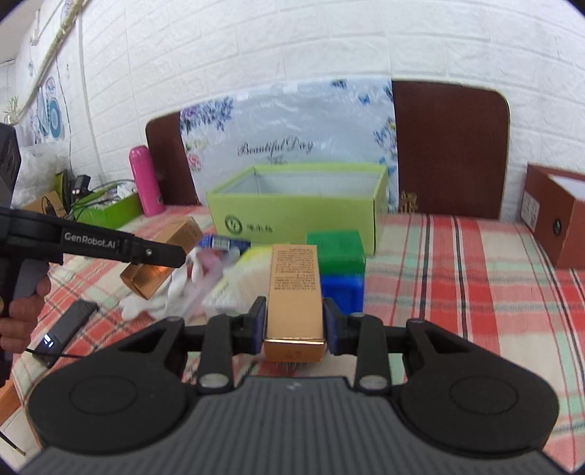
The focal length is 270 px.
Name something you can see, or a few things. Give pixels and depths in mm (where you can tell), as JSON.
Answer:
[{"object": "small green tray", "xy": [113, 210], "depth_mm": 615}, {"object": "lit display", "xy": [47, 339]}]

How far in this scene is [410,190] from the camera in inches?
18.25

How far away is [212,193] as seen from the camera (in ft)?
1.498

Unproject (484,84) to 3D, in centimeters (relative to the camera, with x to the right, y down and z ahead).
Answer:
(33.2, -26.2, 32.9)

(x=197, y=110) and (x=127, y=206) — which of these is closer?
(x=197, y=110)

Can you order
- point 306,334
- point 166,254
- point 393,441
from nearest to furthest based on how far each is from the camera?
point 393,441, point 306,334, point 166,254

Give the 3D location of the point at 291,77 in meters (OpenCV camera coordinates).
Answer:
(-0.004, -0.310, 0.469)

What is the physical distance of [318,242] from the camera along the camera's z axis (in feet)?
0.972

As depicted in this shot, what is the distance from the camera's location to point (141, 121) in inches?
26.32

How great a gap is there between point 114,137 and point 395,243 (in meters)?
0.923

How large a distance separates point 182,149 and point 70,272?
0.409 meters

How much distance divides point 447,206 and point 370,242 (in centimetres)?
20.9

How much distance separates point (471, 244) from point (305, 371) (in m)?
0.306

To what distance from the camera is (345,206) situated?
1.132 ft

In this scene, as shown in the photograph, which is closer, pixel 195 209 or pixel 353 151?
pixel 353 151

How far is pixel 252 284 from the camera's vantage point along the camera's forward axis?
10.55 inches

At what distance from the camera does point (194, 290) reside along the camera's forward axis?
346 millimetres

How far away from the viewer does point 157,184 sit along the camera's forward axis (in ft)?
2.230
